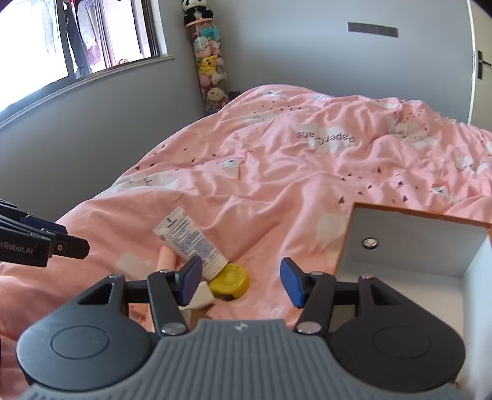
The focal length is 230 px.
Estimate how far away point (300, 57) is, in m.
1.679
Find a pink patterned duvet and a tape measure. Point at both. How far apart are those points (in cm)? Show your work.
Pink patterned duvet: at (270, 174), depth: about 49.2 cm
Tape measure: at (231, 284), depth: about 31.3 cm
Offset across the image: about 19.4 cm
Depth offset = 49.2 - 31.3 = 17.9 cm
Straight-line distance = sqrt(offset across the image^2 + depth offset^2) = sqrt(19.4^2 + 17.9^2) = 26.4 cm
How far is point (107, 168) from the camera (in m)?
1.406
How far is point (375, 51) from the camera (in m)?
1.339
